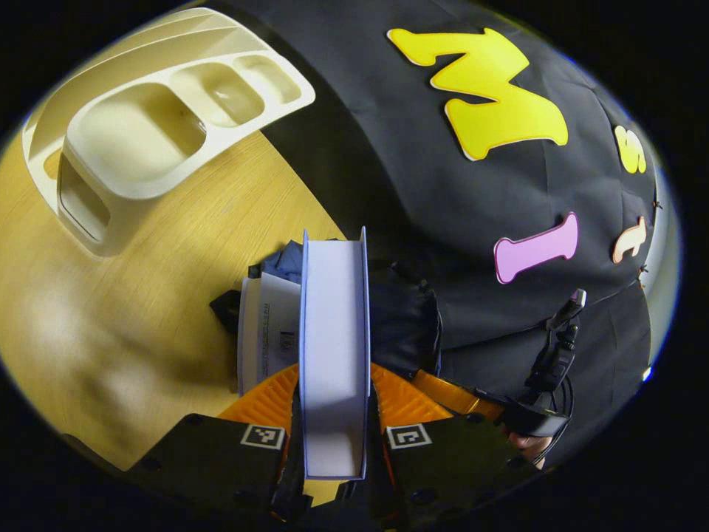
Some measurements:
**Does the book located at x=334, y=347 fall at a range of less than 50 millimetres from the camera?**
Nope.

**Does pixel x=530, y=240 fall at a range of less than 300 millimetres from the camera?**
Nope.

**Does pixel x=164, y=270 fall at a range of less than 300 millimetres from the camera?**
Yep.

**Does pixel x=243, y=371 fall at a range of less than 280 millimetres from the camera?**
Yep.

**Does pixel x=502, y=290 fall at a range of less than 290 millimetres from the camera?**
Nope.

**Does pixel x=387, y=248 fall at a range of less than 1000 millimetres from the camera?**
Yep.

